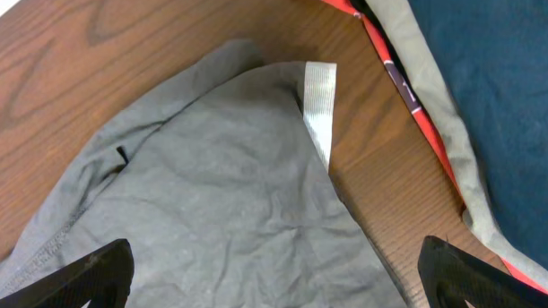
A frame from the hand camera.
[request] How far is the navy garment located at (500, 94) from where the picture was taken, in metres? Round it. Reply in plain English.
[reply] Relative to the camera, the navy garment located at (500, 94) sits at a depth of 0.19 m.
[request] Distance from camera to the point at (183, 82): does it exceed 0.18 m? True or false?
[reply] true
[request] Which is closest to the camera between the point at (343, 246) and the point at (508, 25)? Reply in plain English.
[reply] Of the point at (343, 246) and the point at (508, 25), the lower depth value goes to the point at (508, 25).
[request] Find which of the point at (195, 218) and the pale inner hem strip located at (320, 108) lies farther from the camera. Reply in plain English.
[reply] Of the point at (195, 218) and the pale inner hem strip located at (320, 108), the one with the larger depth is the point at (195, 218).
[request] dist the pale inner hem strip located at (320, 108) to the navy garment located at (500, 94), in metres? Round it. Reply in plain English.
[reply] In the real scene, the pale inner hem strip located at (320, 108) and the navy garment located at (500, 94) are separated by 0.12 m, point to point.
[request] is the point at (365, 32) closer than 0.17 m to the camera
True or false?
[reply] false
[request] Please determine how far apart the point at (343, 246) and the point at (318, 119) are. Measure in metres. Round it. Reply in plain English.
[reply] Between the point at (343, 246) and the point at (318, 119), the distance is 0.11 m.
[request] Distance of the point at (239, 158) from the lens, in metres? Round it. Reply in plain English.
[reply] The camera sees the point at (239, 158) at a depth of 0.24 m.
